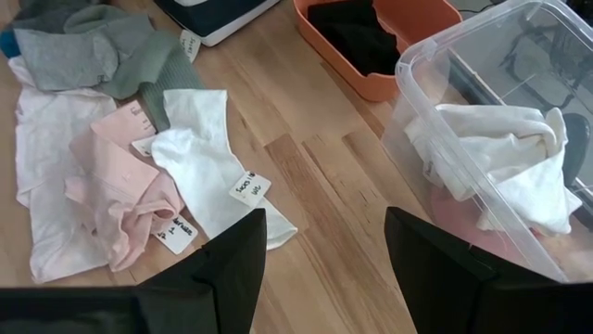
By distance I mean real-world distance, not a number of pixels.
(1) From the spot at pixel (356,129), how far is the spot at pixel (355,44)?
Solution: Approx. 0.106 m
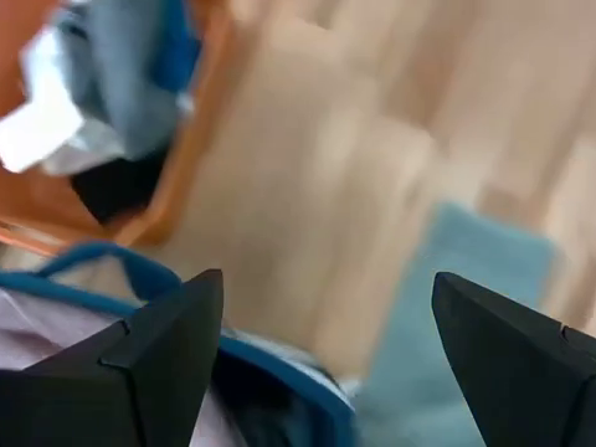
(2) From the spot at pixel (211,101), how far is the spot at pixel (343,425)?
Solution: Approx. 0.210 m
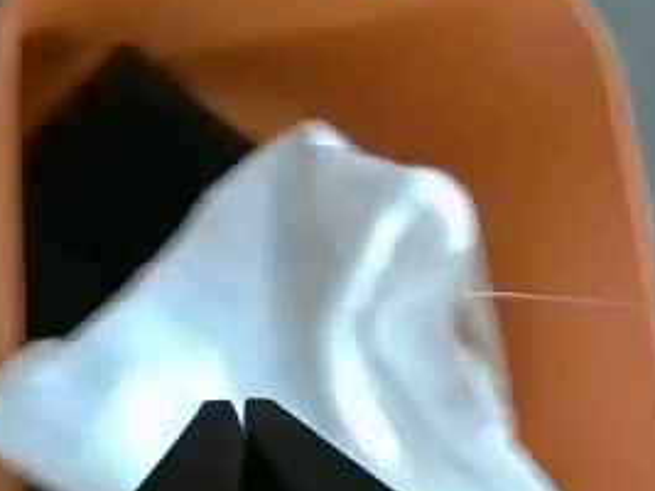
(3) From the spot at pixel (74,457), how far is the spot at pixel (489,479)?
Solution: Approx. 0.079 m
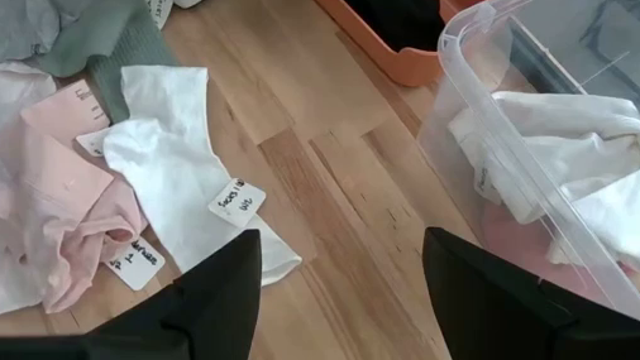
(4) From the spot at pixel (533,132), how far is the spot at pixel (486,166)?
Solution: Approx. 0.061 m
